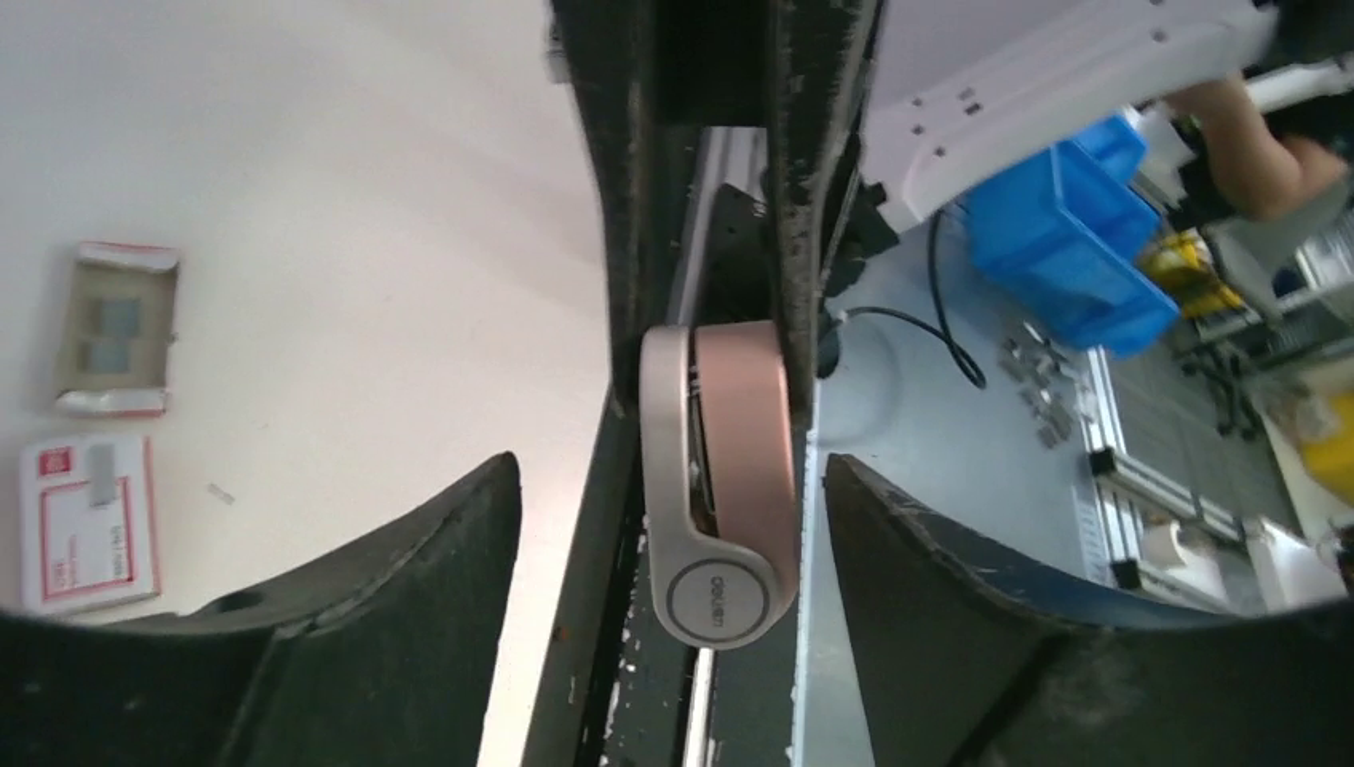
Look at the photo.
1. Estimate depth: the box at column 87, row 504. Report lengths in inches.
10.4 in
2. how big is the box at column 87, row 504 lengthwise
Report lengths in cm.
6.7 cm
